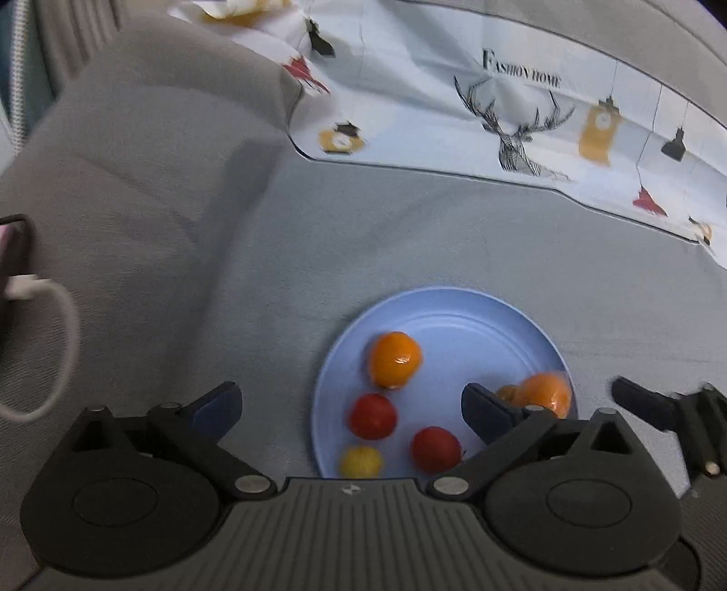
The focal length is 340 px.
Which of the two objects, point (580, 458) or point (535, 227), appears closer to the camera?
point (580, 458)

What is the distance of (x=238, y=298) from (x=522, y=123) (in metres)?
0.439

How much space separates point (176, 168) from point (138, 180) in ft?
0.092

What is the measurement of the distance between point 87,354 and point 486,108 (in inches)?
19.65

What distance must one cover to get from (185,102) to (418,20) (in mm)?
311

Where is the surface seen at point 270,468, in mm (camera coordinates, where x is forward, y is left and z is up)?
(196, 54, -107)

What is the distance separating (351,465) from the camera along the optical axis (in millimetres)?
187

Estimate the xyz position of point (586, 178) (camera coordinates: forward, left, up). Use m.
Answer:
(0.372, -0.330, 0.177)

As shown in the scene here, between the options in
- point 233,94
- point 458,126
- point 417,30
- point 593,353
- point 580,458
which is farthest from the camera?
point 458,126

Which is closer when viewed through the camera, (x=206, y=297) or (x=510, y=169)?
(x=206, y=297)

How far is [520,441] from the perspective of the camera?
7.4 cm

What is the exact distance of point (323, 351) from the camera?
0.788ft

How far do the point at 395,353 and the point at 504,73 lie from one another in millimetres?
395

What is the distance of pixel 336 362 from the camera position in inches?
8.69

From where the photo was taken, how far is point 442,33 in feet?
1.018

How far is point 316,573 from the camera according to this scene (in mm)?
38

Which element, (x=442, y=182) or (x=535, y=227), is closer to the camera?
(x=535, y=227)

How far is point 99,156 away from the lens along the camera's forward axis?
0.451 ft

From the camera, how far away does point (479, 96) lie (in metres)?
0.373

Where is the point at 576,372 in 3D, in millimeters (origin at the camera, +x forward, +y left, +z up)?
(241, -191, -59)

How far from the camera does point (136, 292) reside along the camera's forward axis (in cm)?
14.9

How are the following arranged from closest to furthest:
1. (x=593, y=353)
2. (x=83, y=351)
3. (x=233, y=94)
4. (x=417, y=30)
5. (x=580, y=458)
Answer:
(x=580, y=458), (x=83, y=351), (x=233, y=94), (x=593, y=353), (x=417, y=30)

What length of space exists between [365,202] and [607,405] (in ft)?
0.985
